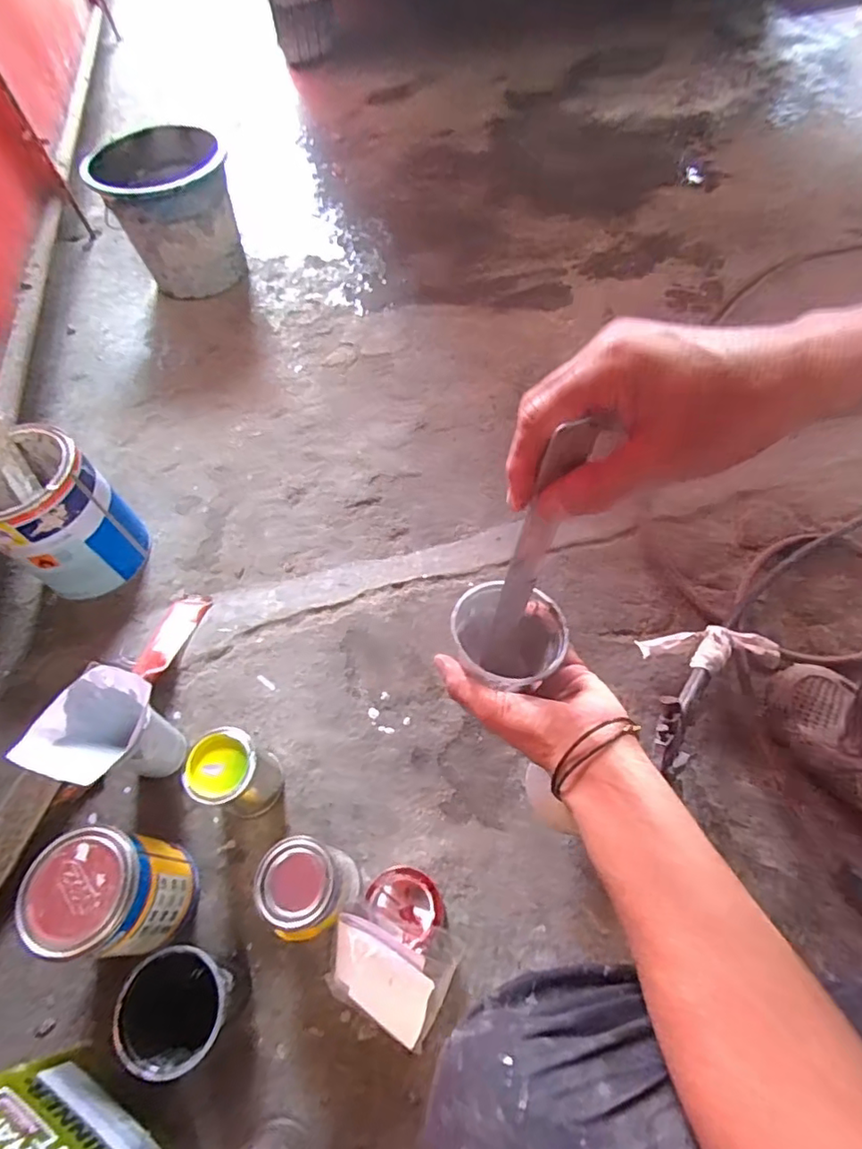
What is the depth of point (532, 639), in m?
0.421
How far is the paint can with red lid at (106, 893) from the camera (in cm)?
55.4
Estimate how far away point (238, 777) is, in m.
0.589
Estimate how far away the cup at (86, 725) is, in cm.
63.7
